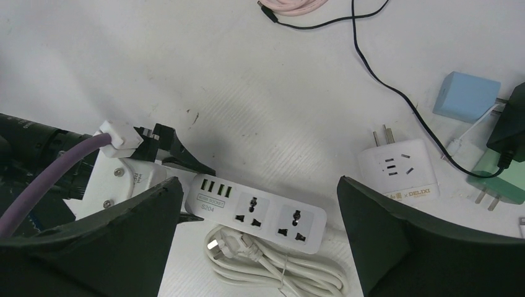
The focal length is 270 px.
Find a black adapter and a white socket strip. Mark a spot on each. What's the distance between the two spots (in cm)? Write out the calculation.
Black adapter: at (506, 142), depth ≈ 23.5 cm
White socket strip: at (278, 219), depth ≈ 27.0 cm
Difference across the image ≈ 21.4 cm
Depth difference = 27.0 − 23.5 = 3.5 cm
Straight-line distance = √(difference across the image² + depth difference²) = √(21.4² + 3.5²) = 21.7 cm
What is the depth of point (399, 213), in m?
0.091
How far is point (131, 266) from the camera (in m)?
0.092
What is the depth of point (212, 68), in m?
0.354
